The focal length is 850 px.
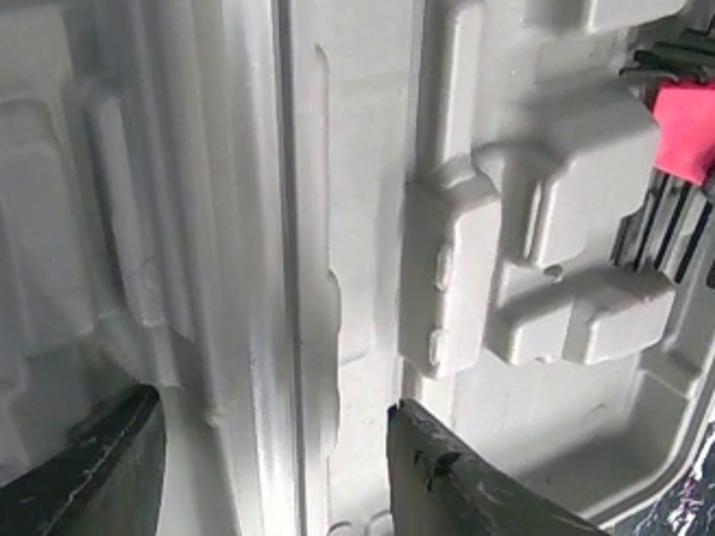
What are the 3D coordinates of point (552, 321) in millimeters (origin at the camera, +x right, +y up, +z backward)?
(40, -11, -180)

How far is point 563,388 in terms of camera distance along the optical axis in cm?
22.3

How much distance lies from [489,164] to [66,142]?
0.250ft

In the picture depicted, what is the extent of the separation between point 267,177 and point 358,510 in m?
0.11

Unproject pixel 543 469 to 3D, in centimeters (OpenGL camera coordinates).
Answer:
(5.1, -5.6, -23.8)

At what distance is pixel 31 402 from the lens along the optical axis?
0.13 meters

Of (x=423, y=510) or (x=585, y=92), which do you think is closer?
(x=423, y=510)

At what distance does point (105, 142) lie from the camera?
4.29 inches

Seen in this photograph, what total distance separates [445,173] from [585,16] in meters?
0.03

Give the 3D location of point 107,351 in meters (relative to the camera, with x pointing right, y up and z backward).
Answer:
(-0.039, -0.013, -0.130)

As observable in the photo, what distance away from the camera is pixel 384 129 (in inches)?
5.57

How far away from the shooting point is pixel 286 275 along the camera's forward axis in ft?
0.42

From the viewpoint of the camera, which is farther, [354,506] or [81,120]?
[354,506]

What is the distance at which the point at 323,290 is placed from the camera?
13.3cm

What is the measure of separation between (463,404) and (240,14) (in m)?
0.12

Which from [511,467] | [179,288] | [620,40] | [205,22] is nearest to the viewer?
[205,22]

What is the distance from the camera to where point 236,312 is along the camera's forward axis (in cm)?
12.4

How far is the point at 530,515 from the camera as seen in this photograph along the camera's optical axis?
0.301ft

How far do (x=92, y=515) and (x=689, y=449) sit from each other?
0.658 ft

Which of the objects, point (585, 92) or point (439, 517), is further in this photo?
point (585, 92)

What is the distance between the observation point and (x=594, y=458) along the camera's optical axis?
24.7 centimetres

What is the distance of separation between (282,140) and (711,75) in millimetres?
89

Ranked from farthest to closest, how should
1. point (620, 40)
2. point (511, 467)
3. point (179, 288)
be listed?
point (511, 467) > point (620, 40) > point (179, 288)
